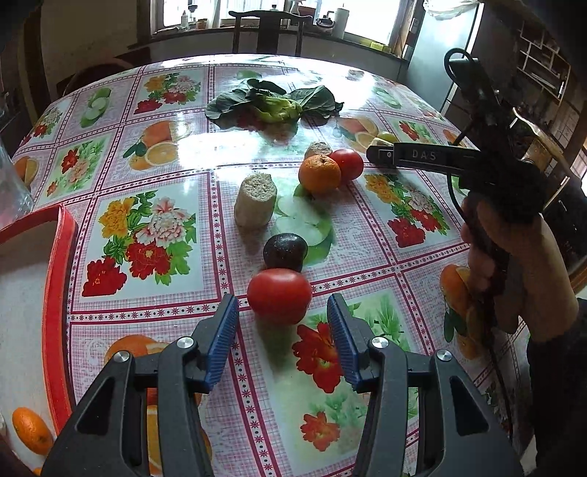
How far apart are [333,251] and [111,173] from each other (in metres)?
0.228

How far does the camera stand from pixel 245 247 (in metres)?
0.151

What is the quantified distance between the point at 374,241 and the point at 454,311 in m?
0.094

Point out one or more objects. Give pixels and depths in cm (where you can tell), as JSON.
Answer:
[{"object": "orange", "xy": [31, 429]}, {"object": "tabletop", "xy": [176, 154], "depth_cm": 19.8}]

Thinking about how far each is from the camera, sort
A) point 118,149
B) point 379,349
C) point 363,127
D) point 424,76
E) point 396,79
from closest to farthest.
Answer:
point 379,349 < point 118,149 < point 363,127 < point 424,76 < point 396,79

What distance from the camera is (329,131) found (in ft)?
0.827

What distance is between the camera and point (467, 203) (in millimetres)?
134

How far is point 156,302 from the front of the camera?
120mm

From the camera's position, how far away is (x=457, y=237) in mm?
188

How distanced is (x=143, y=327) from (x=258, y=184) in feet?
0.375

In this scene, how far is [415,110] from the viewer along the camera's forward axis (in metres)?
0.330

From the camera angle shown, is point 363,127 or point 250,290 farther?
point 363,127

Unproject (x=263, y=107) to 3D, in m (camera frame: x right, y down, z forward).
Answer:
(-0.022, -0.157, 0.233)

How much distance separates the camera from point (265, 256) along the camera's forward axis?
13.6 centimetres

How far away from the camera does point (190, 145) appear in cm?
20.8

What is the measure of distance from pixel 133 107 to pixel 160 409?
341 mm

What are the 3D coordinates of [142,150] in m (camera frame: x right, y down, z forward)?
(-0.152, -0.098, 0.198)

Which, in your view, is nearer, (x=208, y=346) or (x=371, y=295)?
(x=208, y=346)
